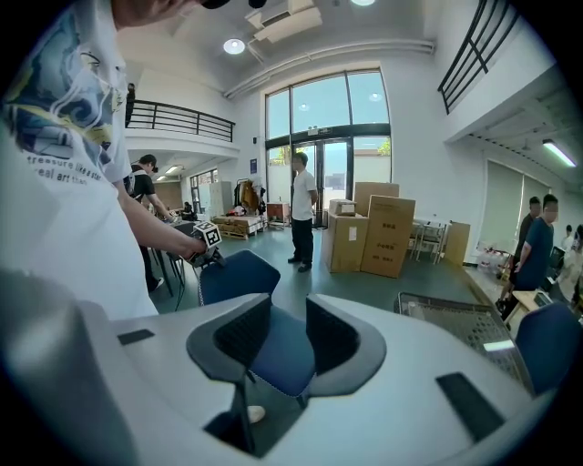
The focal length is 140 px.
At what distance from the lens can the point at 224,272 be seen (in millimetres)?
581

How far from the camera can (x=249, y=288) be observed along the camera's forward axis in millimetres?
680

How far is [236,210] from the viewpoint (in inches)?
148.77

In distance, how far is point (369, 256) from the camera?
1.804 m

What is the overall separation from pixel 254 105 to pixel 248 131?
965 millimetres

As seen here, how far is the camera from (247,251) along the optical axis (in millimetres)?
697

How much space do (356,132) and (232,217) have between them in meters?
3.856

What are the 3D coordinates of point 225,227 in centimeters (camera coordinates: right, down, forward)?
(-173.0, -8.4, 350.9)

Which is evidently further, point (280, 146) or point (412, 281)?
point (280, 146)

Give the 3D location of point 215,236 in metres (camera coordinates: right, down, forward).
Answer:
(-0.277, 0.019, 0.477)

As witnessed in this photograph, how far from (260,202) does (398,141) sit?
3.976 meters

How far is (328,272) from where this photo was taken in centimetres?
192.8

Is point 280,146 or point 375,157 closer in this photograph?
point 375,157

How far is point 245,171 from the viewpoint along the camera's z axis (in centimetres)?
442.1

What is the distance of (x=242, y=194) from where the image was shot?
4011mm

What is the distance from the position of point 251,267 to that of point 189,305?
4.094 ft

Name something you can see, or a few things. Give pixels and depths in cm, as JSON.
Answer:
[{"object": "chair", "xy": [231, 272], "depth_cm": 61.3}]

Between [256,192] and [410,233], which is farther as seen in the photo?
[256,192]
